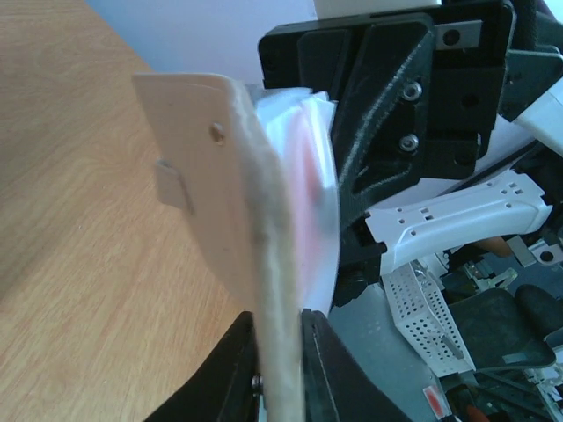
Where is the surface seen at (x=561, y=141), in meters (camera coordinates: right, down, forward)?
(0.240, -0.056, 0.289)

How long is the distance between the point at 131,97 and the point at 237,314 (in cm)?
31.6

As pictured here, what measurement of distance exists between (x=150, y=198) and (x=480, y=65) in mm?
328

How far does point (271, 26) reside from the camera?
0.543m

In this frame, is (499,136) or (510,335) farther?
(510,335)

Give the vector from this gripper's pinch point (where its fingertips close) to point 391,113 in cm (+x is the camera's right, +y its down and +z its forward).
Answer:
(4.2, -6.9, 3.3)

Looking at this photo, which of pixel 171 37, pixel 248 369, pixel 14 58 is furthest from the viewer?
pixel 171 37

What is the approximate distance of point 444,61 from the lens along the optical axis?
0.134 m

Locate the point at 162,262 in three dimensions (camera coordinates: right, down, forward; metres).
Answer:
(-0.114, 0.053, 0.335)

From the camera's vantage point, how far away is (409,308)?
2.373 ft

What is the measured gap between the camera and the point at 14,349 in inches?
7.97

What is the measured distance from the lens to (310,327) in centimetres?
8.2

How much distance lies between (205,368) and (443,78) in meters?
0.135

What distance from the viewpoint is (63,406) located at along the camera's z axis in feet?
0.675

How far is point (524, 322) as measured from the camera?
1706 millimetres

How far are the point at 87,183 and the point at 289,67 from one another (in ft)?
0.831

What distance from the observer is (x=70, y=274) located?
255 mm

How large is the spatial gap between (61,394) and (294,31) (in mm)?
242

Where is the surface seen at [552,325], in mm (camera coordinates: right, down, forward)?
(1279, 549, 1597)

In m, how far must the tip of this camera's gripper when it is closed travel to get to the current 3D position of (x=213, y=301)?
0.281

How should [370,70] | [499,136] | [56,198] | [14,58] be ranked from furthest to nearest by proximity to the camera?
[499,136] > [14,58] > [56,198] > [370,70]

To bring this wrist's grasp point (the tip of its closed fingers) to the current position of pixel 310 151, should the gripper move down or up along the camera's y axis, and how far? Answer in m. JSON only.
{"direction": "up", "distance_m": 0.049}

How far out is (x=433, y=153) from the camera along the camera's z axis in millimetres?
147

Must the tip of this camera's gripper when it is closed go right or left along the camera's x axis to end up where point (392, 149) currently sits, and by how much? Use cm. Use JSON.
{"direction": "right", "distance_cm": 4.4}

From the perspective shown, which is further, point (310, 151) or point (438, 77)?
point (438, 77)

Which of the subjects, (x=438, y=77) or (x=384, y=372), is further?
(x=384, y=372)

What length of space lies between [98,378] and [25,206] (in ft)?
0.454
